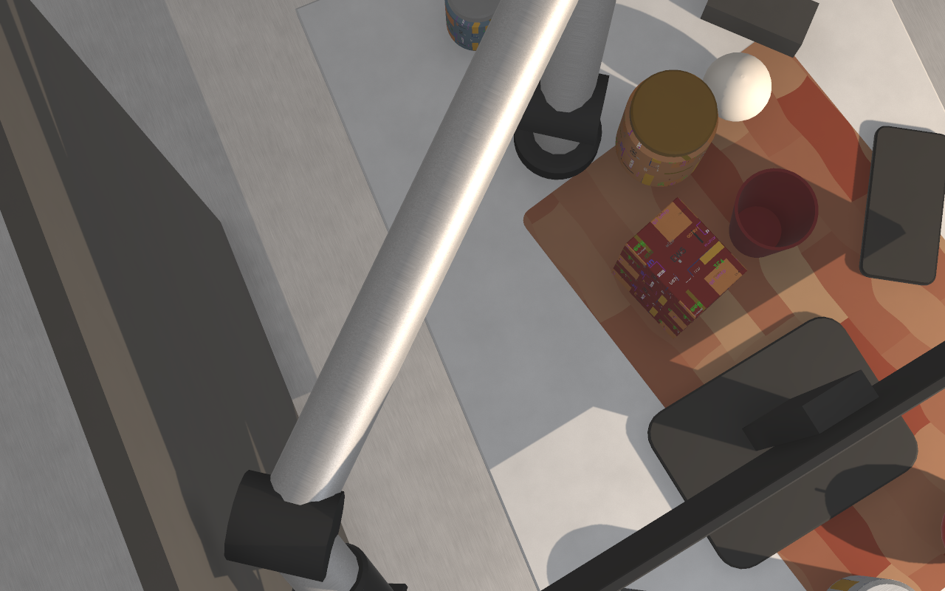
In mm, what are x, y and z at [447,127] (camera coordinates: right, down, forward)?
(-17, -117, 1038)

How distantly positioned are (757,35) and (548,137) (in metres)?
0.252

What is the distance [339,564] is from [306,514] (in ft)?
0.210

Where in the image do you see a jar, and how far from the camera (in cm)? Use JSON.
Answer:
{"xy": [666, 128], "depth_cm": 134.6}

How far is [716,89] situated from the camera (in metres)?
1.423

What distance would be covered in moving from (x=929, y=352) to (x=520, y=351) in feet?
1.247

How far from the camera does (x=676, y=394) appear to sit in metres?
1.434

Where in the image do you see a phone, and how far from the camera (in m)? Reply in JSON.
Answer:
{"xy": [904, 206], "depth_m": 1.452}

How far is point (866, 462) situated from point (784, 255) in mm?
214

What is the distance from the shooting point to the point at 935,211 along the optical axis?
4.761ft

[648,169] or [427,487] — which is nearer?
[648,169]

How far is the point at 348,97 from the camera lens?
148.2cm

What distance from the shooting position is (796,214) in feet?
4.621

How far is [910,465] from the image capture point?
4.633 ft

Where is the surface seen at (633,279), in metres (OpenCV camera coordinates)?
(0.151, -0.015, 1.388)

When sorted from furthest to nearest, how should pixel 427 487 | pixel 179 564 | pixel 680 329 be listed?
pixel 427 487 → pixel 680 329 → pixel 179 564

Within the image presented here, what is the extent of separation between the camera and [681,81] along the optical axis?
135.3cm

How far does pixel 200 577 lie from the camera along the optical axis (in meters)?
0.979

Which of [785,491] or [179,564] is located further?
[785,491]
